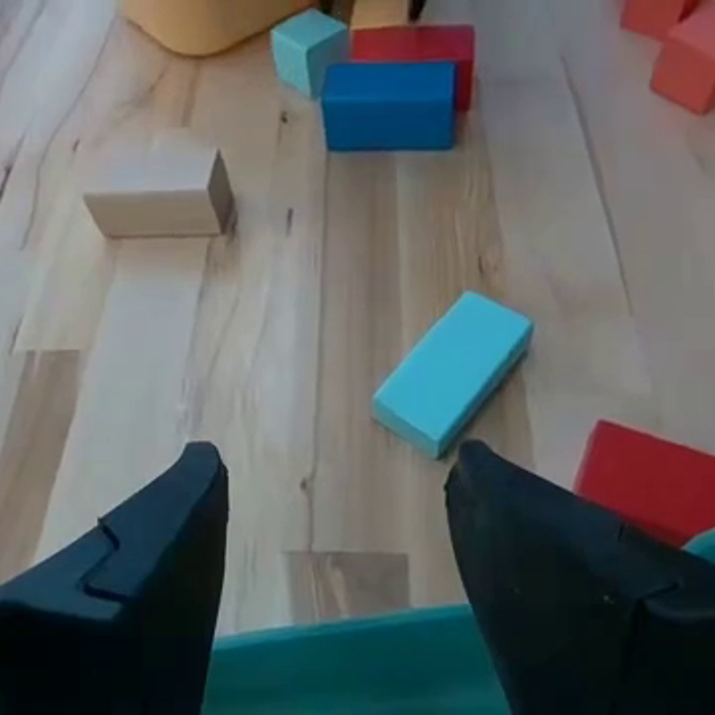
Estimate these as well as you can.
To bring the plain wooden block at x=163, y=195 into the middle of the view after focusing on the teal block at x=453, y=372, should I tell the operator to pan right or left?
left
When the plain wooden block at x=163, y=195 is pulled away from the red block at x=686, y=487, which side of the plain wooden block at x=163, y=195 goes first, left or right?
left
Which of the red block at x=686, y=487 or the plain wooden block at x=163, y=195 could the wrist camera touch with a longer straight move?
the plain wooden block
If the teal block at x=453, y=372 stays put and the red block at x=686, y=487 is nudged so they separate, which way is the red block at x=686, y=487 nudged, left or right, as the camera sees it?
right
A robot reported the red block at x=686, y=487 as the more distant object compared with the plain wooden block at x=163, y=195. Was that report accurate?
no
